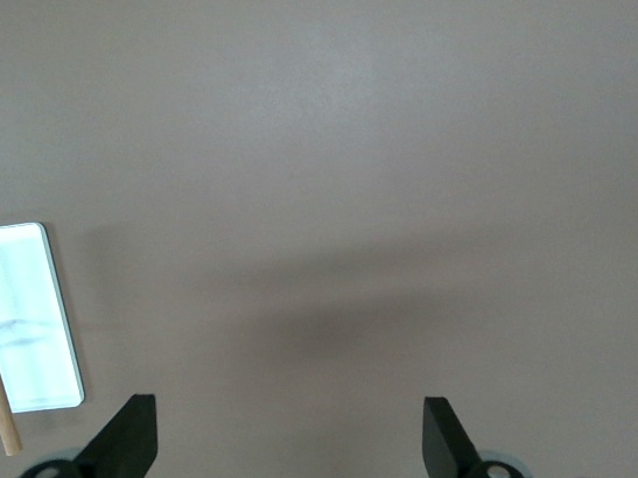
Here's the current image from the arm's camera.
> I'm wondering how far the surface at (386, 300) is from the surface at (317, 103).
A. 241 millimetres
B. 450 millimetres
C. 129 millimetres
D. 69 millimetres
A. 241 millimetres
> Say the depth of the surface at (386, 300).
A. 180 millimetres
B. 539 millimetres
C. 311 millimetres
B. 539 millimetres
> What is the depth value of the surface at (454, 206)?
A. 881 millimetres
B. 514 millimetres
B. 514 millimetres
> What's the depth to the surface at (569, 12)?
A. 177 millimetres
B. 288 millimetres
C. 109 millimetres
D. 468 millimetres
D. 468 millimetres
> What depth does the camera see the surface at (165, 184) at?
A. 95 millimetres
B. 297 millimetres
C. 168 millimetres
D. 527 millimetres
D. 527 millimetres
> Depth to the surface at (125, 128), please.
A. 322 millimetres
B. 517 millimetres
B. 517 millimetres
